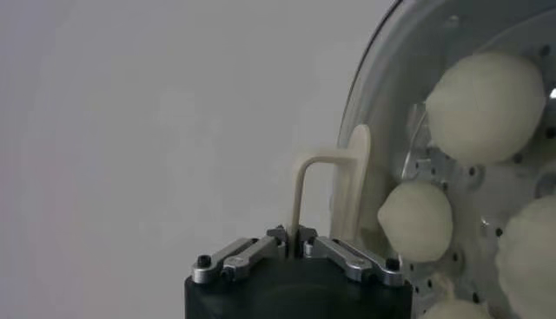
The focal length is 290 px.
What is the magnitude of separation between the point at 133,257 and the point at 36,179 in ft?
0.669

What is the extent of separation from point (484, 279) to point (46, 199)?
0.603m

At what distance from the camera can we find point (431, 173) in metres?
0.279

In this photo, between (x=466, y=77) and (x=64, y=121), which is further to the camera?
(x=64, y=121)

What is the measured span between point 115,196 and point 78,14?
0.964 feet

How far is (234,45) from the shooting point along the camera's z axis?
1.508 ft

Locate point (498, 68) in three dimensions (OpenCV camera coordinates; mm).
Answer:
(126, -53, 163)

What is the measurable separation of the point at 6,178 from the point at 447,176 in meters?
0.637

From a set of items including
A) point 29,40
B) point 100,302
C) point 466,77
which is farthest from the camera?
point 100,302

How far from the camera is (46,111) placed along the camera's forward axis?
458 millimetres

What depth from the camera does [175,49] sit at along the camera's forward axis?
0.456m

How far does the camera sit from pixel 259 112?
0.475 m

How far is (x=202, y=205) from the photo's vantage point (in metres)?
0.488

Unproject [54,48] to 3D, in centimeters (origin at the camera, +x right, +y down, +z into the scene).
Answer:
(-35.5, -17.8, 44.6)

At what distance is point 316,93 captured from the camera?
1.565 ft

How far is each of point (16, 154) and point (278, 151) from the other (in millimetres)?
431

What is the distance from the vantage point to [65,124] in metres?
0.461

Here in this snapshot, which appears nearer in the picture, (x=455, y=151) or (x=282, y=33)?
(x=455, y=151)

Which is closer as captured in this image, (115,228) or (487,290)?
(487,290)

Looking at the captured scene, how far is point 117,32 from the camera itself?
0.448 meters

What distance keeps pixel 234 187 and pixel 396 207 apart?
30.3 cm

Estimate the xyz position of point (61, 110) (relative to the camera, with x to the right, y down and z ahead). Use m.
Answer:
(-0.353, -0.081, 0.458)

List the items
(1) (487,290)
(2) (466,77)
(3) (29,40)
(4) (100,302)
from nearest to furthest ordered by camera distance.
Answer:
(2) (466,77)
(1) (487,290)
(3) (29,40)
(4) (100,302)
